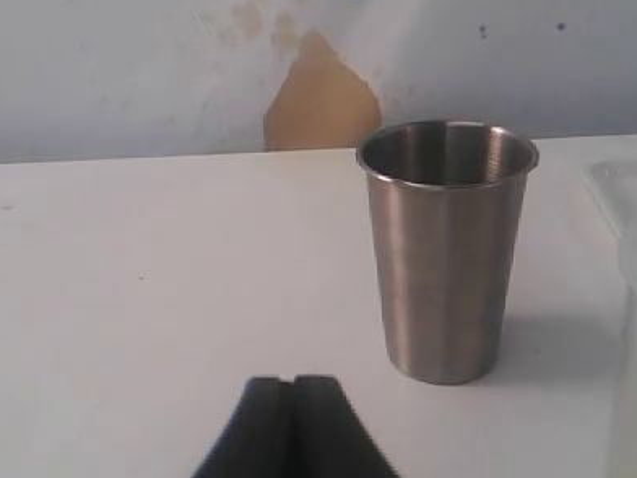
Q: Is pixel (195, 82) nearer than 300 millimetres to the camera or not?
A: no
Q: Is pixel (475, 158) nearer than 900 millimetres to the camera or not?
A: yes
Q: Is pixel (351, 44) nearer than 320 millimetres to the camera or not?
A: no
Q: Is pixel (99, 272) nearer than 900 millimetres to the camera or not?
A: yes
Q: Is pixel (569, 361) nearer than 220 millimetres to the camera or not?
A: no
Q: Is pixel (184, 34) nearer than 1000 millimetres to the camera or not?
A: yes
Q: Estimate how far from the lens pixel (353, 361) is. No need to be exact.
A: 445 millimetres
